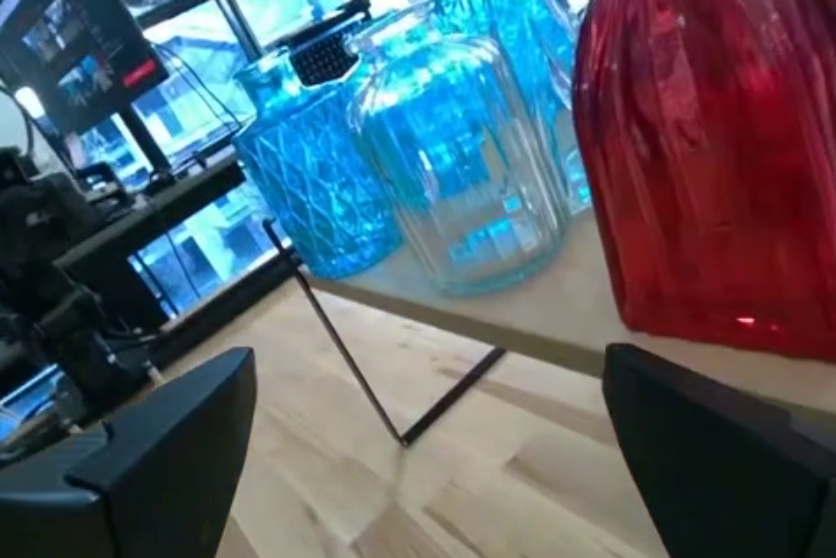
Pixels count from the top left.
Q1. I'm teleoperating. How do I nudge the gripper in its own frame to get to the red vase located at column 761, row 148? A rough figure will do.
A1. 6 cm to the right, 4 cm up, 1 cm forward

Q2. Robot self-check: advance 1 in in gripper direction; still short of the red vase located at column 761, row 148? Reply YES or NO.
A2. NO

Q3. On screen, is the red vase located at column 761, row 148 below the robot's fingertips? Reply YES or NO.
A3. NO

